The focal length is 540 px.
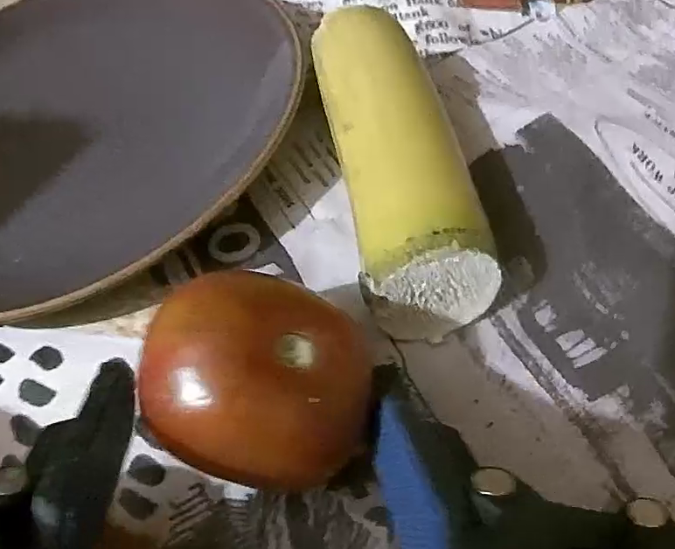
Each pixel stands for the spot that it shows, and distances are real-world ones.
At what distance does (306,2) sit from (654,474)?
0.830ft

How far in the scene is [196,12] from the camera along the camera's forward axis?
0.680ft

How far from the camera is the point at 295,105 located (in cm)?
16.3

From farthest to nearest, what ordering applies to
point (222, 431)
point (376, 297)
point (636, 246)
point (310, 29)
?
point (310, 29)
point (636, 246)
point (376, 297)
point (222, 431)

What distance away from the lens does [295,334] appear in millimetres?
99

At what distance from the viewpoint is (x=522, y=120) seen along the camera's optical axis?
0.185 metres

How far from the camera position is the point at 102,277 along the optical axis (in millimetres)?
130

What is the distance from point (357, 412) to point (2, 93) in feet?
0.675

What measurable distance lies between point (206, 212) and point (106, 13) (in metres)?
0.149

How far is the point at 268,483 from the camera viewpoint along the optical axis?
0.099m

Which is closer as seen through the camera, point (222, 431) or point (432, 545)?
point (432, 545)

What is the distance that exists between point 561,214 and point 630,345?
0.048 metres

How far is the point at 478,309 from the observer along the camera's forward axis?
5.51 inches

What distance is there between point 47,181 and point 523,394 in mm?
168

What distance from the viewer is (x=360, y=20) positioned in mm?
170

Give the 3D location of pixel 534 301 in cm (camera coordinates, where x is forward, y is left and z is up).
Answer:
(14.7, -5.7, -0.8)

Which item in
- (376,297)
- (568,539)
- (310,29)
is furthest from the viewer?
(310,29)

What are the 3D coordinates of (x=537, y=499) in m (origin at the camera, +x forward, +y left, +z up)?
(0.075, -0.032, -0.035)

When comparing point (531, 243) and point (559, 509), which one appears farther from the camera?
point (531, 243)

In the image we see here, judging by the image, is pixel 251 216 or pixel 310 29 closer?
pixel 251 216

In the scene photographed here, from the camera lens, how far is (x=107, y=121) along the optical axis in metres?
0.184

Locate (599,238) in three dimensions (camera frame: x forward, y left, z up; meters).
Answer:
(0.157, -0.084, 0.010)

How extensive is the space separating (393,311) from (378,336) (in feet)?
0.038
